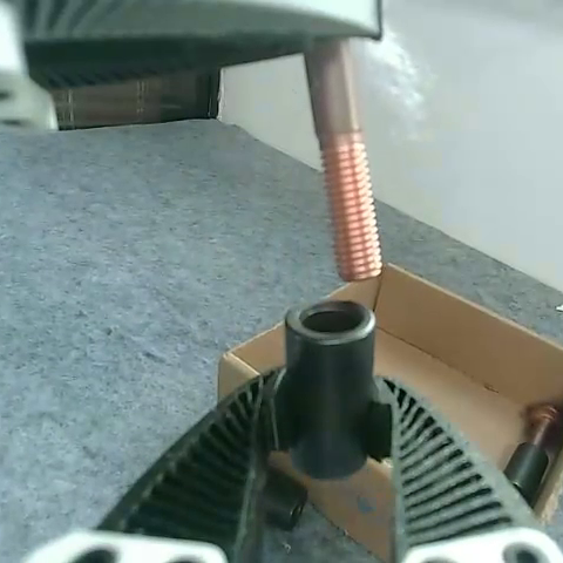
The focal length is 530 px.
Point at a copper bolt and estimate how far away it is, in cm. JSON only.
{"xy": [329, 59], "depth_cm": 10.4}
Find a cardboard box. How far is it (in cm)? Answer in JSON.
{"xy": [477, 364], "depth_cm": 34.2}
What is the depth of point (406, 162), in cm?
55.6
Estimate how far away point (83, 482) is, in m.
0.240
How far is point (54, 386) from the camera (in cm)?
28.5
